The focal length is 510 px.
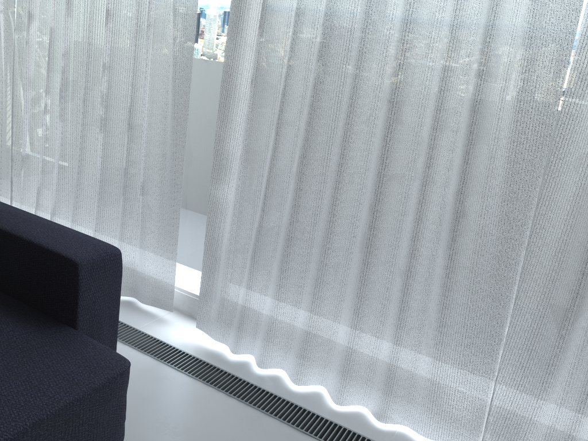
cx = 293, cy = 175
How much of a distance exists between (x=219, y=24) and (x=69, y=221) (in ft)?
4.02

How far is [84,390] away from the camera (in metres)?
1.22

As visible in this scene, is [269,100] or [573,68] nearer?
[573,68]

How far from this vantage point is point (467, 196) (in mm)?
1475

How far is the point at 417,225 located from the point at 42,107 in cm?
190

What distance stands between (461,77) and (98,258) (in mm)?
1206

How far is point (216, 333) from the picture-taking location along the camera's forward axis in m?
2.01

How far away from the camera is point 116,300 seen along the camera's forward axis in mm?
1612

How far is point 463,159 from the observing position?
4.80 ft

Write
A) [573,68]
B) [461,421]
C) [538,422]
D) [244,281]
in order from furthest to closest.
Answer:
[244,281]
[461,421]
[538,422]
[573,68]

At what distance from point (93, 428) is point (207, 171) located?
3.62ft

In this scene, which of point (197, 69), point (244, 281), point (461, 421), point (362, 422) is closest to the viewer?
point (461, 421)

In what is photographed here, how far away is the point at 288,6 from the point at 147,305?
1439 mm

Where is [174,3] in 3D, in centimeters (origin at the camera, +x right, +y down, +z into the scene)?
(-47, -67, 198)

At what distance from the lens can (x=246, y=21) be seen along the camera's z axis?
1.80 m

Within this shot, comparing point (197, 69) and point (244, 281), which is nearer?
point (244, 281)

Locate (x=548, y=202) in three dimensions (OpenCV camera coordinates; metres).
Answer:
(0.70, 0.08, 1.40)

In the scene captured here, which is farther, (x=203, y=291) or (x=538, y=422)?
(x=203, y=291)

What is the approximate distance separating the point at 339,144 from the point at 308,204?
0.24m

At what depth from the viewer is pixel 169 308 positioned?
2191mm

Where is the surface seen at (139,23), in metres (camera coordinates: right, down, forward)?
(-0.64, -0.62, 2.09)

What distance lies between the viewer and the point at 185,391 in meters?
1.73

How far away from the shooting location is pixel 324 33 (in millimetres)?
1618
